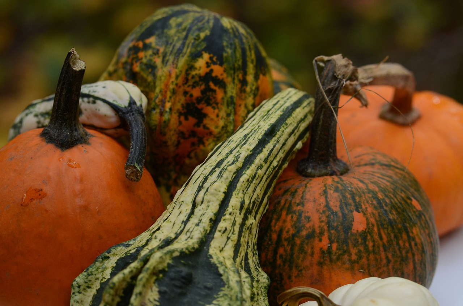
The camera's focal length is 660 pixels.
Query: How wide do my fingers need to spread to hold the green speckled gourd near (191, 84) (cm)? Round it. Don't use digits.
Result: Ten centimetres.
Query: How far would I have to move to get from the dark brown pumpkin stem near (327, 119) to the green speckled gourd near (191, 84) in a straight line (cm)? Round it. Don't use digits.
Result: Eight centimetres.
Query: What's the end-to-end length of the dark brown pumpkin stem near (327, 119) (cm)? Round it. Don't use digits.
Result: Seven centimetres.
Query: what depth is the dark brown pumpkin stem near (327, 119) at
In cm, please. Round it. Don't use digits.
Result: Thirty-six centimetres.
